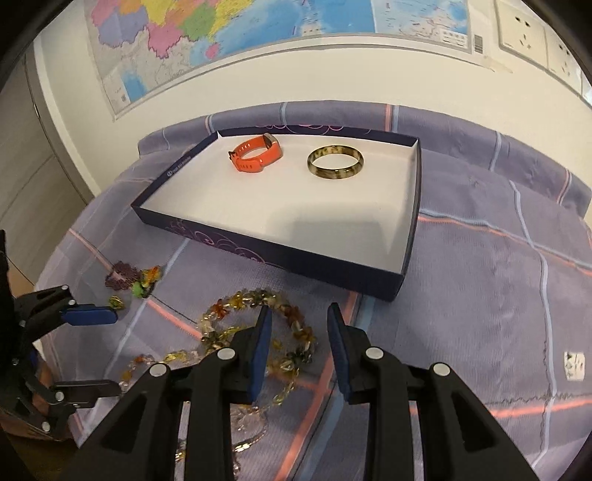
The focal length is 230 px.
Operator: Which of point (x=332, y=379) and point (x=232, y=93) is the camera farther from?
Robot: point (x=232, y=93)
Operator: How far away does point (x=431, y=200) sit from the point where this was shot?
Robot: approx. 18.1 centimetres
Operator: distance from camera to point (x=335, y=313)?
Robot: approx. 10.5 centimetres
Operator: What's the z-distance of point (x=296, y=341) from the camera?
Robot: approx. 12.7 centimetres
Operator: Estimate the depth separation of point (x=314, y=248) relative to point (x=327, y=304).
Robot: approx. 2.9 centimetres
